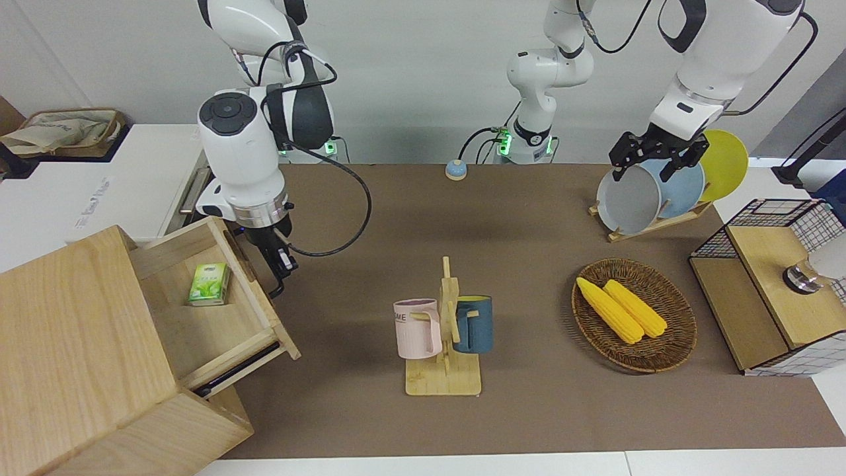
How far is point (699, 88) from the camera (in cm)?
56.9
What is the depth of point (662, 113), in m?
0.586
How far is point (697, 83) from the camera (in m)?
0.569
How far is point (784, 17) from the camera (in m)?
0.479
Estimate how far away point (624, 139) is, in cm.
69.8
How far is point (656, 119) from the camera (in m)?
0.595
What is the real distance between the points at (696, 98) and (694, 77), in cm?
3.0
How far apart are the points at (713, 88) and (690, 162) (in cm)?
19.2
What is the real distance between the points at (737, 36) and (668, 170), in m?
0.285
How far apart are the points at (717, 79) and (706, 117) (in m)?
0.050
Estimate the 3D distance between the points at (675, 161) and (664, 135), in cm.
9.0
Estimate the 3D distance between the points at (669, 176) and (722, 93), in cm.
21.5
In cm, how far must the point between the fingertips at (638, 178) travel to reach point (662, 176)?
4.3
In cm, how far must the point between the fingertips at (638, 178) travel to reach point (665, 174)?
4.6
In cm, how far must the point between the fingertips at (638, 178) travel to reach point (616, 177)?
5.0
